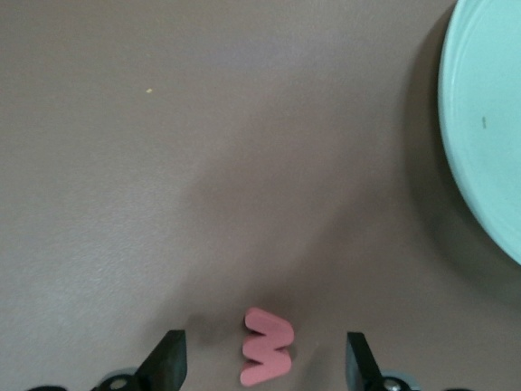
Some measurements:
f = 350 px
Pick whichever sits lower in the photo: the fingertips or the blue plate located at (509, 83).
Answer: The fingertips.
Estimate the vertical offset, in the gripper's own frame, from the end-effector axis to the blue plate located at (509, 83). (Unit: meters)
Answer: 0.128 up
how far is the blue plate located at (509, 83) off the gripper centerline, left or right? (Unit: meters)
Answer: 0.126 right
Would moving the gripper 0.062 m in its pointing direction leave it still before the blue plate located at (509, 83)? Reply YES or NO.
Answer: NO.
